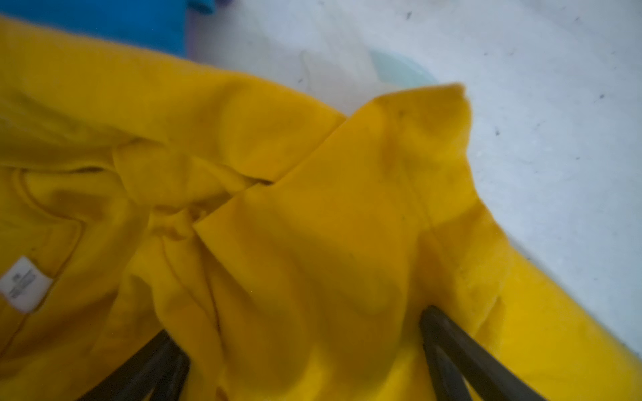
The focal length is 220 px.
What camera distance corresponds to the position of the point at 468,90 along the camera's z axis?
116 millimetres

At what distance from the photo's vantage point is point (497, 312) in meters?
0.108

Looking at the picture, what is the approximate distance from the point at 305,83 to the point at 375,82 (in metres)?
0.034

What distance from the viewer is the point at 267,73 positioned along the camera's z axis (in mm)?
103

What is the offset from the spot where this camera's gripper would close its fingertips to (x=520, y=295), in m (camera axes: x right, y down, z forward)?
(0.108, -0.001, 0.023)

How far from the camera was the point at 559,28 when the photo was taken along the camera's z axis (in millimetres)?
124

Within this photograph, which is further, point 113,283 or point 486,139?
point 486,139

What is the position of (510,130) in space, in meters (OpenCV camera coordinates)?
(0.105, -0.031, 0.119)

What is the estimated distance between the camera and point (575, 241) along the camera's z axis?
0.406 feet

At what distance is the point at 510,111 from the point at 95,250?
206 mm

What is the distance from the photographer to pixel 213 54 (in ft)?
0.326

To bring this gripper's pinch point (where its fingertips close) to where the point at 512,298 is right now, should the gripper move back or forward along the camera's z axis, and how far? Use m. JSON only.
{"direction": "forward", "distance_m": 0.022}

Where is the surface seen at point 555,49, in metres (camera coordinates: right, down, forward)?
(0.134, -0.073, 0.124)

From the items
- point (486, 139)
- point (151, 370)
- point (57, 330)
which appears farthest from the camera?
point (486, 139)

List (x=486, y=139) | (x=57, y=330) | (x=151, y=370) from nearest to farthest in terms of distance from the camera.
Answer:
(x=151, y=370)
(x=57, y=330)
(x=486, y=139)

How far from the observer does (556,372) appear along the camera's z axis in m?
0.119

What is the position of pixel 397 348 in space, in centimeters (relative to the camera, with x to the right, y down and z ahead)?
(3.5, 6.0, 9.2)

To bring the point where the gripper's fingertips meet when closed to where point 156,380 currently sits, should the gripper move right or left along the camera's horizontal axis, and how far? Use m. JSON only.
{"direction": "left", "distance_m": 0.048}

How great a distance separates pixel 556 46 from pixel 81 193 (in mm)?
243

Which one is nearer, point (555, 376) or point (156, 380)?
point (156, 380)

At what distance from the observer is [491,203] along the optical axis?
11.7 cm

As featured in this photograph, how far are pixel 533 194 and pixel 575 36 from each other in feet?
0.285

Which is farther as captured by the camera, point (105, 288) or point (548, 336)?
point (548, 336)

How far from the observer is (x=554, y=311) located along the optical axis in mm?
119

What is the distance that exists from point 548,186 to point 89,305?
0.226 meters

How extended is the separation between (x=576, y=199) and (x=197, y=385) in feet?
0.655

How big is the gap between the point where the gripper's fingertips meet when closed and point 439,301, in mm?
56
